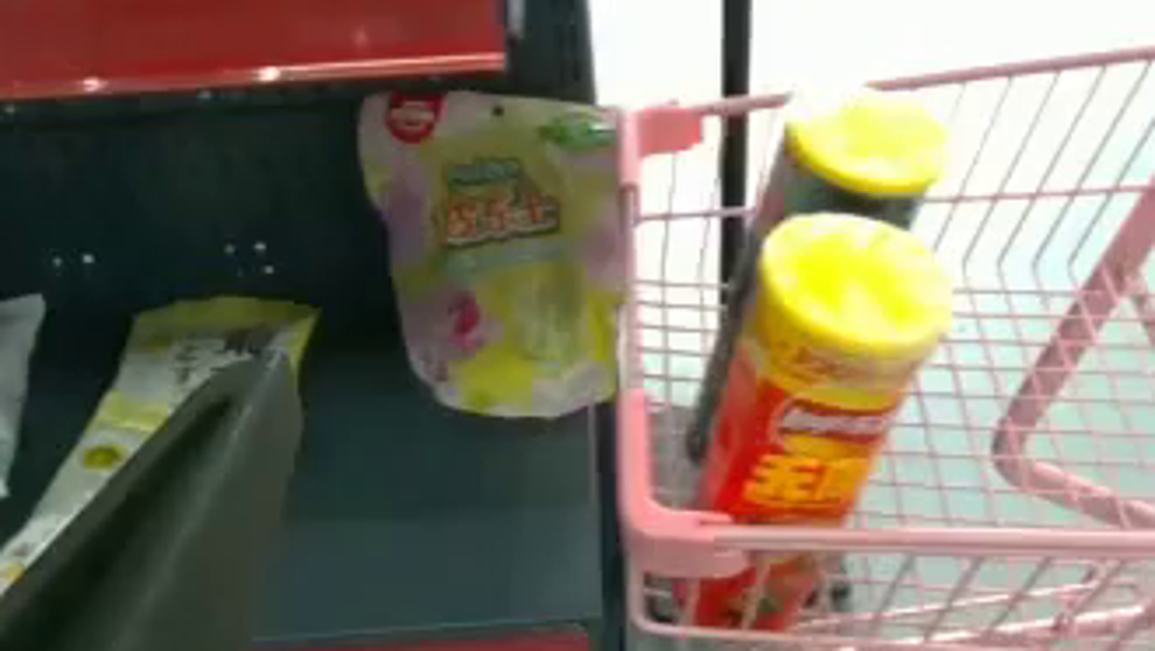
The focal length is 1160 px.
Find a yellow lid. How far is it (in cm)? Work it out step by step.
Position in the image: (859, 288)
Edges: (760, 262), (950, 309)
Apparent span = sqrt((950 - 760)**2 + (309 - 262)**2) = 196 px
Physical span ~ 6.8 cm
Distance from the camera = focal length * physical span / apparent span = 1160 * 6.8 / 196 = 40.2 cm
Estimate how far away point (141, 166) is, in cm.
76.9
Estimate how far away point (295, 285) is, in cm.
84.0
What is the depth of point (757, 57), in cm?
208.0
